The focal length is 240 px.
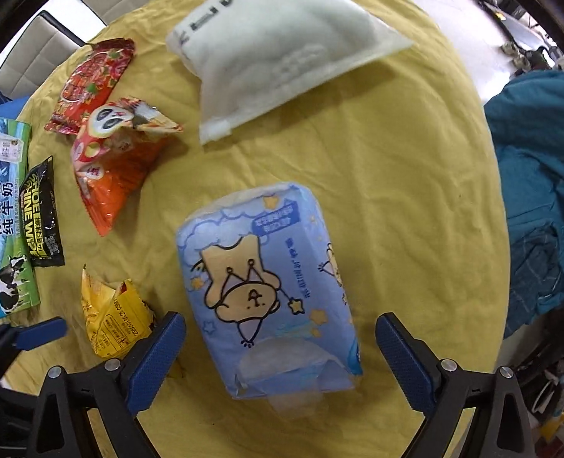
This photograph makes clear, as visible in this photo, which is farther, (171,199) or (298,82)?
(171,199)

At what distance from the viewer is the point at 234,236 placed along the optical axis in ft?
0.328

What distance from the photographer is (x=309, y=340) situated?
9.4cm

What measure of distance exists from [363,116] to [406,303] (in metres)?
0.106

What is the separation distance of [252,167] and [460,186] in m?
0.120

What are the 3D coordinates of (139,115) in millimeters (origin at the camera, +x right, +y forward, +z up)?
(-86, 114, 71)

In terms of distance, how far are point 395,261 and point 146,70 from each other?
231 mm

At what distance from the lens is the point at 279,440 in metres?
0.131

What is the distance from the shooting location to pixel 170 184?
13.4 centimetres

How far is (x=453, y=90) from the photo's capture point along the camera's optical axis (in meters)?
0.105

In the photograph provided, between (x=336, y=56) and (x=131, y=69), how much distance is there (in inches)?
6.92

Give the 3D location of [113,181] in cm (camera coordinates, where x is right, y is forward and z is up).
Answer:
(-10.5, 11.9, 3.2)

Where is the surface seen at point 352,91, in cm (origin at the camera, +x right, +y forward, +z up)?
(4.0, 11.5, 8.0)

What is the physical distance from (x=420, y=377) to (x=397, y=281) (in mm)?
59

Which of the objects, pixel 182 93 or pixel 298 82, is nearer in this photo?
pixel 298 82

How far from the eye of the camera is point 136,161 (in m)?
0.126

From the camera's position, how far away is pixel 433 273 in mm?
111

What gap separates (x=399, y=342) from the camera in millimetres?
85

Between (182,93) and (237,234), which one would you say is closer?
(237,234)

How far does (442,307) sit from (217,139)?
0.166 meters

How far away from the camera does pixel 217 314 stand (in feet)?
0.331
